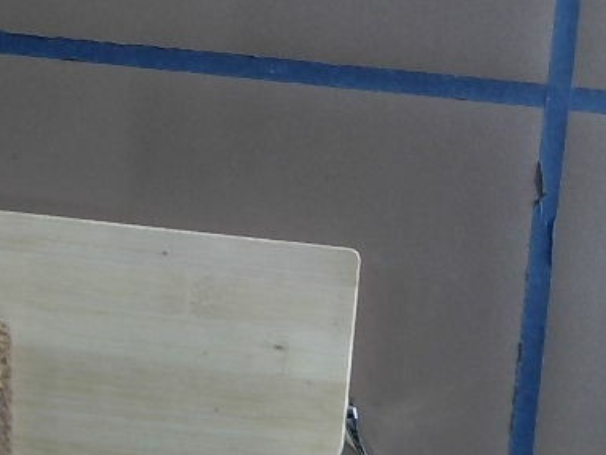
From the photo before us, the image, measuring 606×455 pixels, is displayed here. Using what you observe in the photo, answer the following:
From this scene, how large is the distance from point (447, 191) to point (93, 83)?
16.2cm

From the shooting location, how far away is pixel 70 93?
0.321 metres

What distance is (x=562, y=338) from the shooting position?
12.59 inches

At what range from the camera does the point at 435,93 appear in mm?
322

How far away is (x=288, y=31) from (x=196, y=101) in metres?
0.051

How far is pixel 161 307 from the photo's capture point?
30.4cm

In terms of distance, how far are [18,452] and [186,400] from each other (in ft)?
0.240

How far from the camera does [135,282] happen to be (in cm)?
30.5

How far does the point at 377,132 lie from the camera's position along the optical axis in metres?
0.321

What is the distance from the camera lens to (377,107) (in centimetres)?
32.1

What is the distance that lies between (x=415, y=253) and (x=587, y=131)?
90 mm

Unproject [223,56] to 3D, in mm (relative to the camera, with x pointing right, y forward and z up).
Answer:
(-35, 322, 75)

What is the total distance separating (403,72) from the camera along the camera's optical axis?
1.055 feet

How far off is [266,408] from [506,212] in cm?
13.2

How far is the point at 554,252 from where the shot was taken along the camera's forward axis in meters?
0.320

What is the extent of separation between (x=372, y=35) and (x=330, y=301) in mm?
117

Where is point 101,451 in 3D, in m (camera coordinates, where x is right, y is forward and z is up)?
(-0.083, 0.300, -0.092)

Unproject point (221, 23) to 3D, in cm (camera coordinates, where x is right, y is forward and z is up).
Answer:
(-3.6, 32.2, 9.0)
